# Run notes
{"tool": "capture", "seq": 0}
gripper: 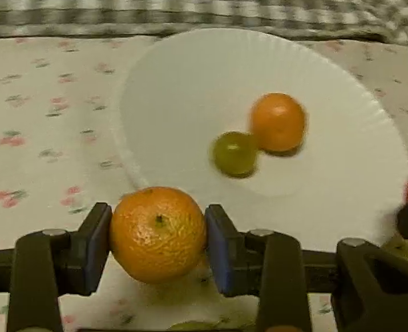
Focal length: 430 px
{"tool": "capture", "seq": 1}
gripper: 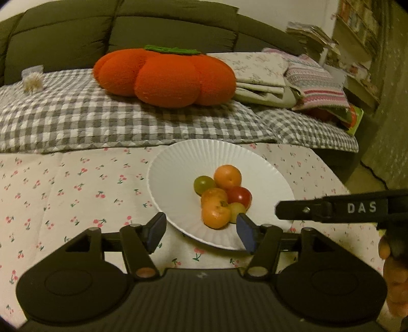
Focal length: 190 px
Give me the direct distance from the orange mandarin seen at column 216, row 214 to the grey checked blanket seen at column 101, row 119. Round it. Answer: 0.27 metres
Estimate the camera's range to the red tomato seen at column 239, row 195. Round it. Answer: 0.26 metres
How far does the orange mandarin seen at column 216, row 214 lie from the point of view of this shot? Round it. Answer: 0.21 metres
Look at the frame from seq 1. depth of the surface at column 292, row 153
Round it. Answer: 0.44 metres
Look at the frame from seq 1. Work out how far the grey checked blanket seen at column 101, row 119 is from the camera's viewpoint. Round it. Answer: 0.31 metres
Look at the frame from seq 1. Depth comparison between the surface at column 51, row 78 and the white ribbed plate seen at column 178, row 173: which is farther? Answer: the surface at column 51, row 78
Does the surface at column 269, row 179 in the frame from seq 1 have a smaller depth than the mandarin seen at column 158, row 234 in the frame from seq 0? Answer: no
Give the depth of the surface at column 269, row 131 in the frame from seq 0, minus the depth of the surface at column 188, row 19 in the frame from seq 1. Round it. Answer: -0.36 metres
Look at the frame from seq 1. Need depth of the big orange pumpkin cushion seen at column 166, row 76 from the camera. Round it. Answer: 0.32 metres
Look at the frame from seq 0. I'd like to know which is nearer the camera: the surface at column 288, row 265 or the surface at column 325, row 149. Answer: the surface at column 288, row 265
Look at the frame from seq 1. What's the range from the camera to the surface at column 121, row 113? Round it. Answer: 0.33 metres
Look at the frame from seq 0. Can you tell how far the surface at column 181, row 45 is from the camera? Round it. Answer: 0.32 metres
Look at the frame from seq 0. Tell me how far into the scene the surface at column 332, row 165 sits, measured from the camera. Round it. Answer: 0.31 metres
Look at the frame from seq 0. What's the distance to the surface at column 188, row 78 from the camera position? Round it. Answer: 0.31 metres
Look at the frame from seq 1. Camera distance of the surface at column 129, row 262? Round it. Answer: 0.07 metres
